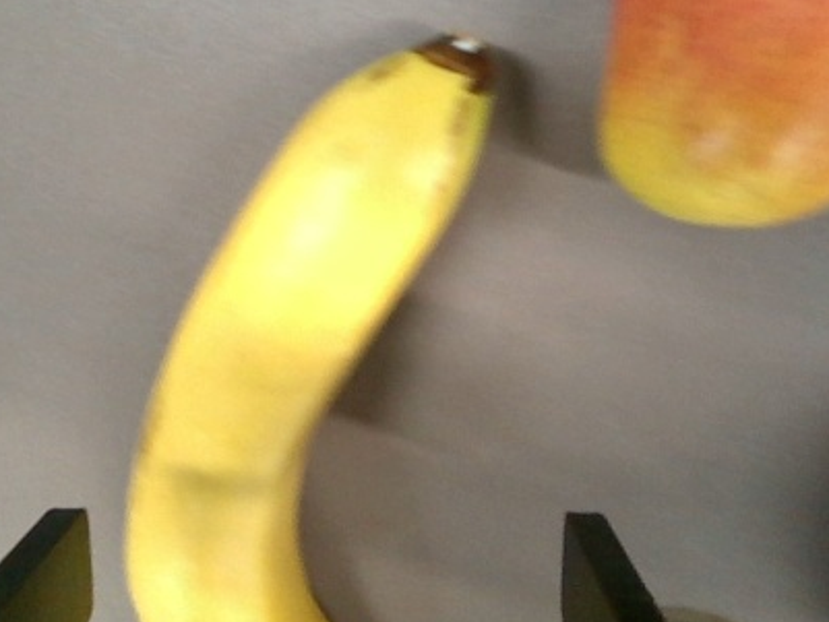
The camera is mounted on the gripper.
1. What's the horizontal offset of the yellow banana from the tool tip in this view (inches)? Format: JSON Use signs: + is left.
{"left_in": -0.3}
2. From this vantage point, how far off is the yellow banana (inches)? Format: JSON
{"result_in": 5.9}
